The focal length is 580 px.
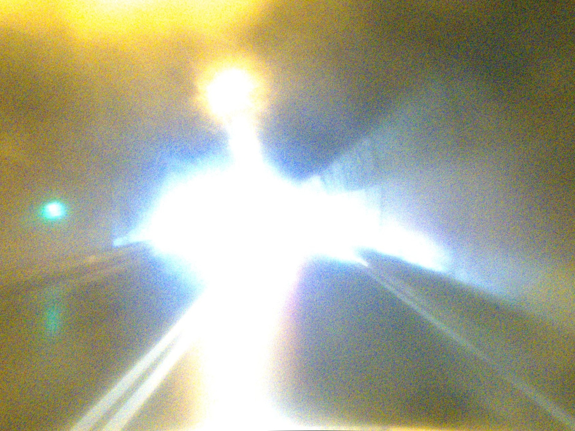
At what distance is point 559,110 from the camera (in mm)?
8127

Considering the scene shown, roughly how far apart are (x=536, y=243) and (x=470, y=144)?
3.74 meters

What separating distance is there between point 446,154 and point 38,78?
998cm

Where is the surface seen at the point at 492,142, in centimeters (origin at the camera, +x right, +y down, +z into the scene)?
(391, -133, 1091)

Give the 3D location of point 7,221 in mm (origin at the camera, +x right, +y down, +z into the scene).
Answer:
(-6527, 137, 13840)

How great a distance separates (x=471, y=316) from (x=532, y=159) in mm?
2874

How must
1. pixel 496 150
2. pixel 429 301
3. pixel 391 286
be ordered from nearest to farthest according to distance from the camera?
pixel 429 301 < pixel 496 150 < pixel 391 286

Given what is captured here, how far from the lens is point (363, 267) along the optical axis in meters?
16.8

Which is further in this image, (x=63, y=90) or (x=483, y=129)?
(x=63, y=90)

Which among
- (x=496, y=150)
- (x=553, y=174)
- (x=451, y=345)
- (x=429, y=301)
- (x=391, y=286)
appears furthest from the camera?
(x=391, y=286)

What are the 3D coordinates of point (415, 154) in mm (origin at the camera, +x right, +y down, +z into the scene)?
(3734, -1684, 16781)

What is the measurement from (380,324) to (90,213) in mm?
14058

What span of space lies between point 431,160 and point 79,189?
35.8 ft

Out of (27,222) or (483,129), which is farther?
(27,222)

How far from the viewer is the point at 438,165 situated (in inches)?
572

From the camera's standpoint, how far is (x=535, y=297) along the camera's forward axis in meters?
8.56

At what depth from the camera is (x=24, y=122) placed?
14.3 metres

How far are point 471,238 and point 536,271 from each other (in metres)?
3.23

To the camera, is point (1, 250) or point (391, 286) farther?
point (1, 250)

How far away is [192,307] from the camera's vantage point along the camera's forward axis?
917cm

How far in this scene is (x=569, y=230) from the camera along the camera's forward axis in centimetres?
779

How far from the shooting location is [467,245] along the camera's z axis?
1205cm

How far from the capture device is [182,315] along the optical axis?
26.3ft
